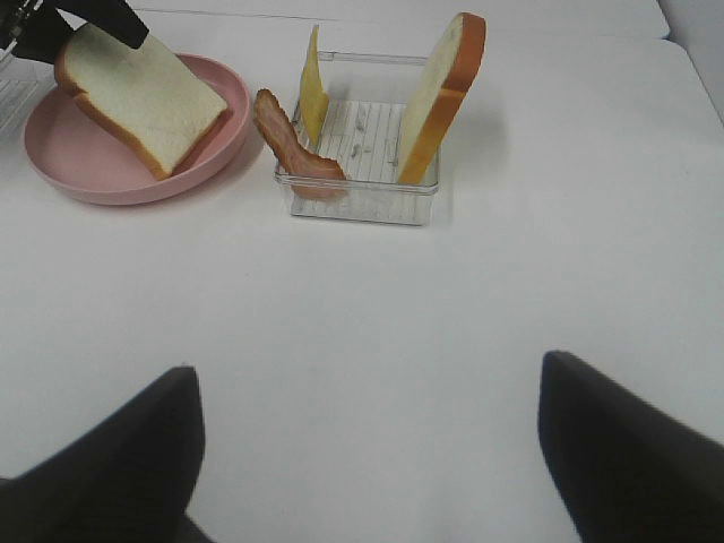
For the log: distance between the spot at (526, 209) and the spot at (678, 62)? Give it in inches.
11.7 inches
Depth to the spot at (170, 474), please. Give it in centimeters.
10.0 centimeters
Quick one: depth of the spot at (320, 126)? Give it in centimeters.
55.2 centimeters
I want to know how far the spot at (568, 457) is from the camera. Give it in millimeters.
108 millimeters
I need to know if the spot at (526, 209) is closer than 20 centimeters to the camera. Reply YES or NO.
NO
